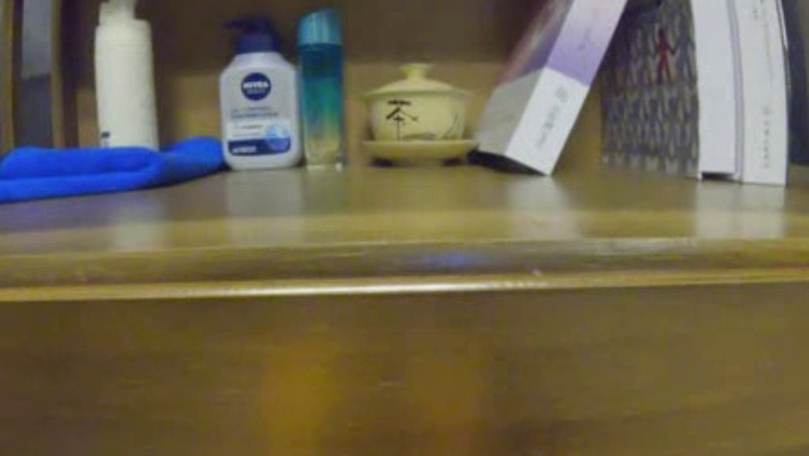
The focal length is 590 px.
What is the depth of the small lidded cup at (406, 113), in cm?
40.7
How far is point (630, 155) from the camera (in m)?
0.39
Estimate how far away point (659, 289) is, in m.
0.11
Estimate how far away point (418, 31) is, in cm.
42.8
